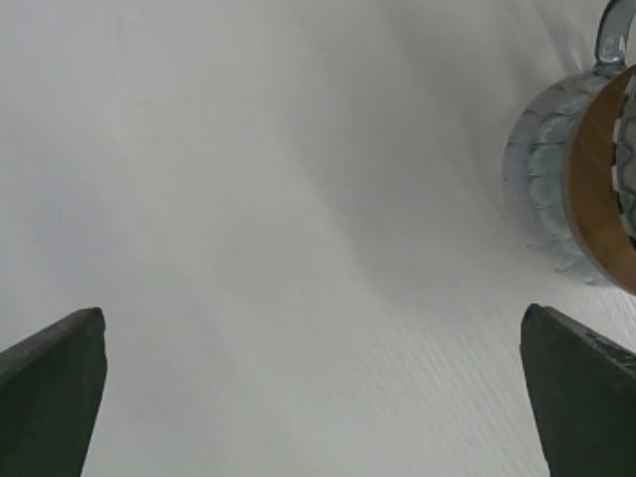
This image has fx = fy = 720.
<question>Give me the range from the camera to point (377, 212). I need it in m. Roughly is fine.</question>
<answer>Roughly 0.38 m</answer>
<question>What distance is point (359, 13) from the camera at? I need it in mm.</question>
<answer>Roughly 380 mm</answer>
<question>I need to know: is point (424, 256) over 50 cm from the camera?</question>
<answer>No</answer>
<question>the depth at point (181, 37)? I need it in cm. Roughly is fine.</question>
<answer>Roughly 38 cm</answer>
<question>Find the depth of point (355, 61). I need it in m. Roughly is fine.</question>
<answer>Roughly 0.38 m</answer>
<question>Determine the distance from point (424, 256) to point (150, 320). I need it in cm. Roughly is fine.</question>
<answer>Roughly 15 cm</answer>
